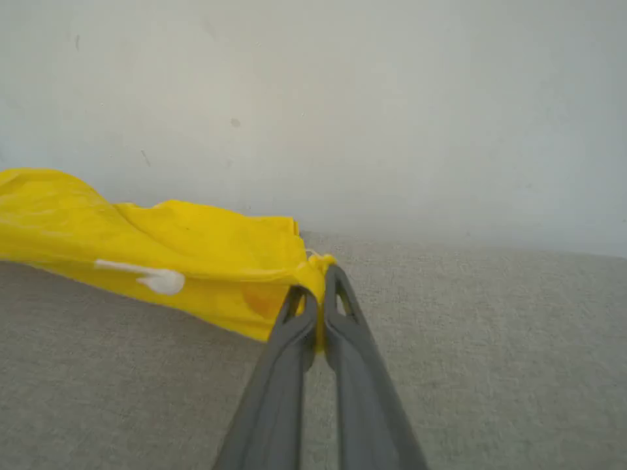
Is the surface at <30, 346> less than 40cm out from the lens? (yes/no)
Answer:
yes
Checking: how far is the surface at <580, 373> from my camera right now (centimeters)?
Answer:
Approximately 16.3cm.
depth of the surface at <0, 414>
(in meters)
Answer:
Roughly 0.147m.
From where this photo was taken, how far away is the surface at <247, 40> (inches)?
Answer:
Looks like 11.2in.
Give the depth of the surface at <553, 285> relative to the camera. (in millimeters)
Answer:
Estimated at 217mm.
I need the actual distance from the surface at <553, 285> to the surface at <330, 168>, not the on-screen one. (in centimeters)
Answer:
~22.9cm
